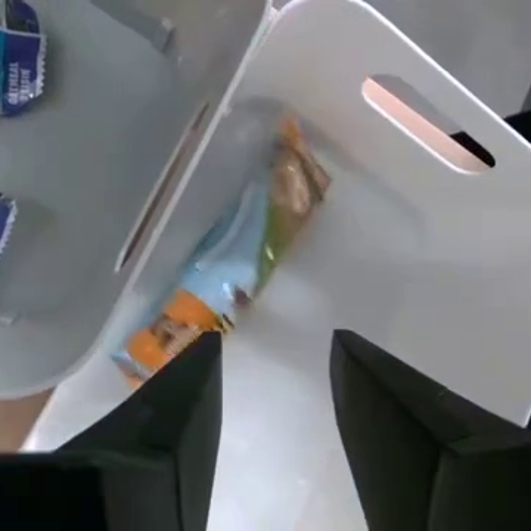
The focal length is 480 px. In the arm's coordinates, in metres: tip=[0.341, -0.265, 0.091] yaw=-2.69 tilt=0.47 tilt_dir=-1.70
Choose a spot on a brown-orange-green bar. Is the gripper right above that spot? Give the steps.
Brown-orange-green bar: at (230, 266)
Going straight down, the gripper lands at: (210, 321)
Error right in the picture ~ 0.009 m
Error up in the picture ~ 0.020 m
Picture right, in the arm's axes = (cos(yaw), sin(yaw)) = (cos(-2.69), sin(-2.69)) = (-0.900, -0.436)
Picture up, in the arm's axes = (-sin(yaw), cos(yaw)) = (0.436, -0.900)
Move = error right * picture right + error up * picture up = 0.009 * (-0.900, -0.436) + 0.020 * (0.436, -0.900) = (0.001, -0.022) m
New position = tip + move = (0.341, -0.265) + (0.001, -0.022) = (0.342, -0.287) m
Distance to move = sqrt(0.001**2 + (-0.022)**2) = 0.022 m
Lined up (within 0.02 m)? 0.022 >= 0.02, so no
